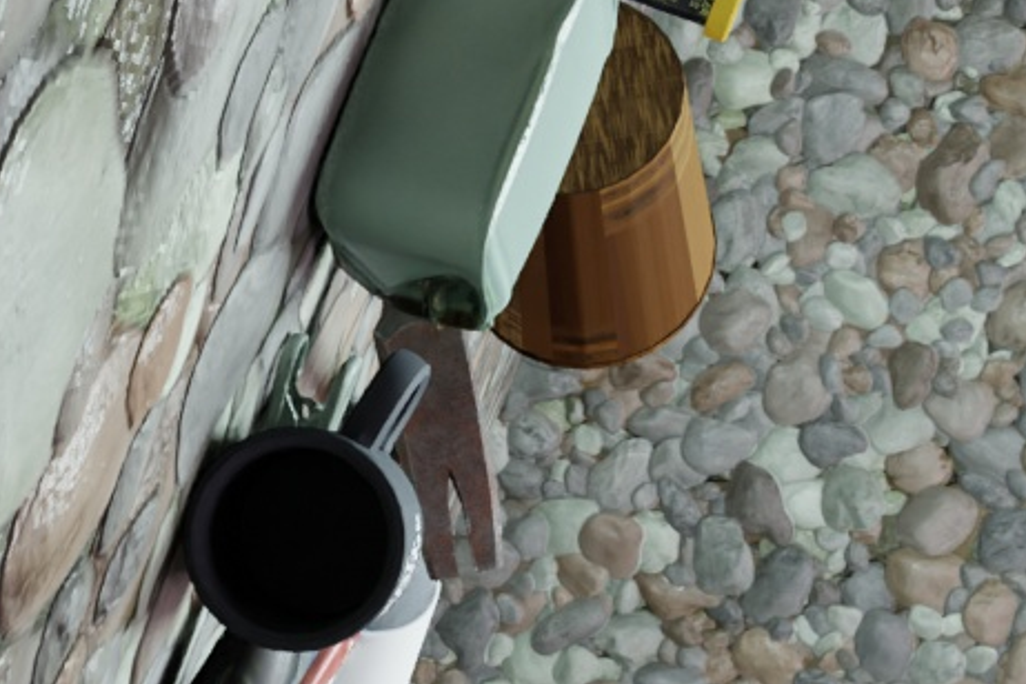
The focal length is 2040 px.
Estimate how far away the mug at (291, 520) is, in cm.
67.4
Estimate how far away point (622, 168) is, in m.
0.913
